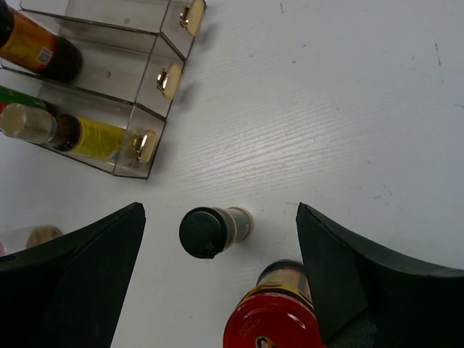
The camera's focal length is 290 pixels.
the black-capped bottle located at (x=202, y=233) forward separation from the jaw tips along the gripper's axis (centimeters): 2.6
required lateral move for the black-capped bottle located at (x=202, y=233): left
